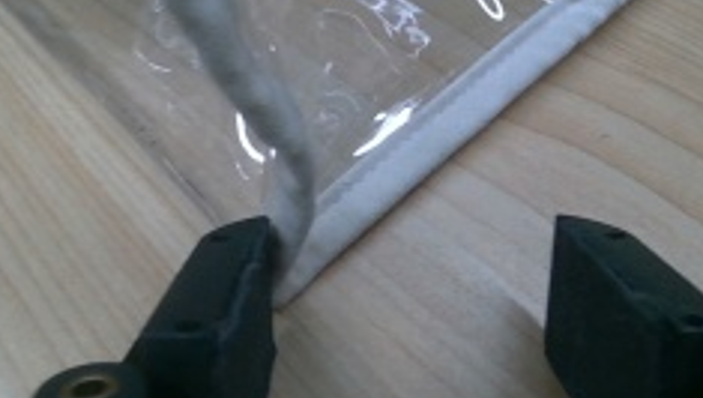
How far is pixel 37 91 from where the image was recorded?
142mm

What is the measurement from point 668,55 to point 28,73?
5.63 inches

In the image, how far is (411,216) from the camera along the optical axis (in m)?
0.124

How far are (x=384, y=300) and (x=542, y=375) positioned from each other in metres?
0.029

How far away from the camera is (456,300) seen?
0.374ft

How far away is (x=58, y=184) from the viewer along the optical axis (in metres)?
0.129

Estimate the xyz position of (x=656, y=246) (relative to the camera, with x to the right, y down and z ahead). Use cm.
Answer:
(5.7, 0.9, 11.9)

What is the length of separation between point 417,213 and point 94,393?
0.074m

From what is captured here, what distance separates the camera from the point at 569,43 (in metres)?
0.148

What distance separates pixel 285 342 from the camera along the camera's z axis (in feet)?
0.361

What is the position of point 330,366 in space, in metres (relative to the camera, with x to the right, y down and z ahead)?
(-0.003, 0.028, 0.108)

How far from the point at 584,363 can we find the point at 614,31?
0.097 metres

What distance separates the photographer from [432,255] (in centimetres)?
11.9

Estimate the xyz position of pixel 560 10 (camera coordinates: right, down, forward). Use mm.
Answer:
(49, -44, 154)

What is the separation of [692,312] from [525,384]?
0.146 feet

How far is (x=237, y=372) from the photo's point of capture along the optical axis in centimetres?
7.2

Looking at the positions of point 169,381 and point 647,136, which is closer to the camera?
point 169,381

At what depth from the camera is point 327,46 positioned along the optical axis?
5.85 inches

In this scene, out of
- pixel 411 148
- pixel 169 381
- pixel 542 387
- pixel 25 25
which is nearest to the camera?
pixel 169 381

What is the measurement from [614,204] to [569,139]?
0.056ft

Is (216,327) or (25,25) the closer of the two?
(216,327)

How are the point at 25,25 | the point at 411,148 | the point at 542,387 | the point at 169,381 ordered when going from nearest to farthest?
the point at 169,381 → the point at 542,387 → the point at 411,148 → the point at 25,25

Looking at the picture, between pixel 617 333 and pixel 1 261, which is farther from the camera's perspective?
pixel 1 261
